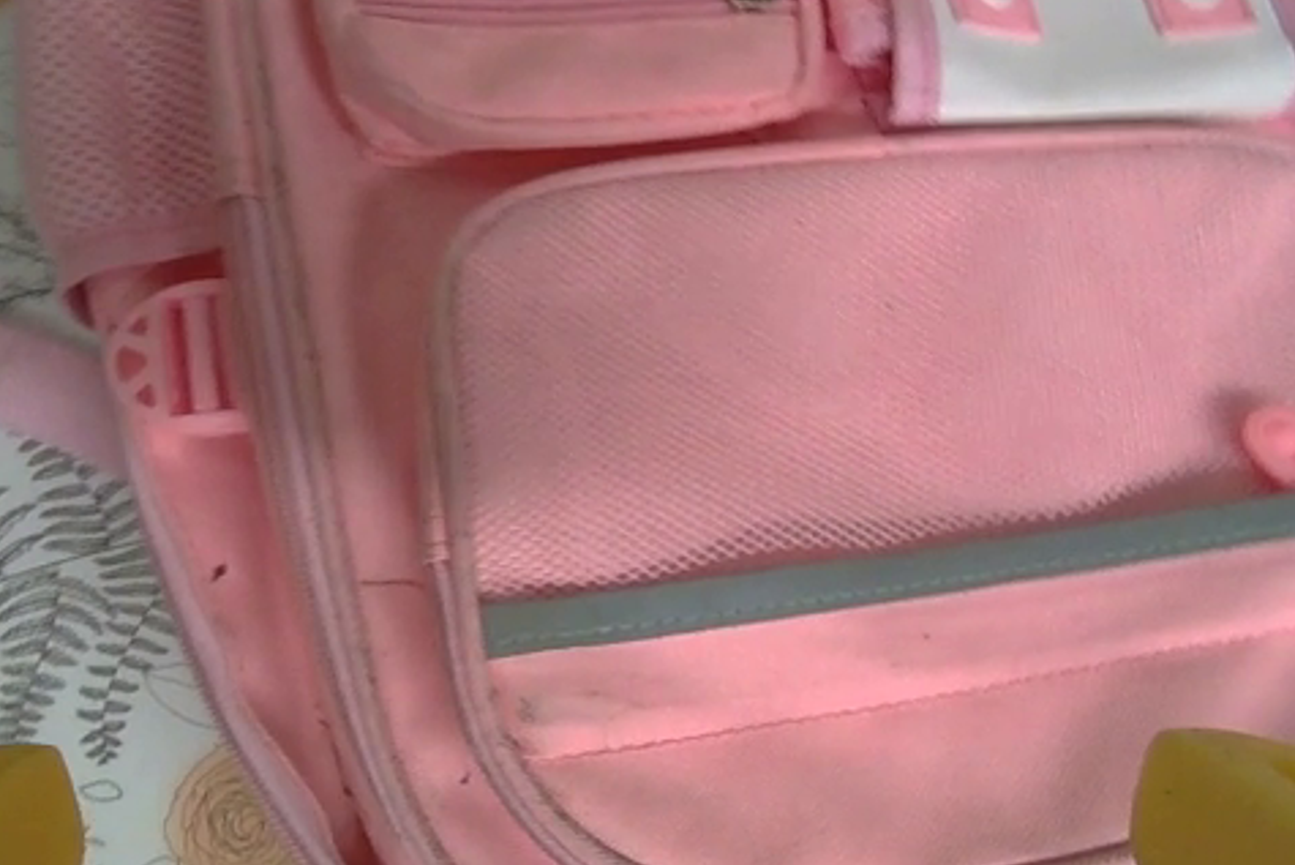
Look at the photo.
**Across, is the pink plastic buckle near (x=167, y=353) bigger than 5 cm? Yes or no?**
No.

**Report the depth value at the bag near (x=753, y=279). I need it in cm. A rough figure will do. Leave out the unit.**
22

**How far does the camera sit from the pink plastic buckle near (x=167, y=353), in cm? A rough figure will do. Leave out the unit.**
22

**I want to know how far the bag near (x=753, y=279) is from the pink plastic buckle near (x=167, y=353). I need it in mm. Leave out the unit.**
123

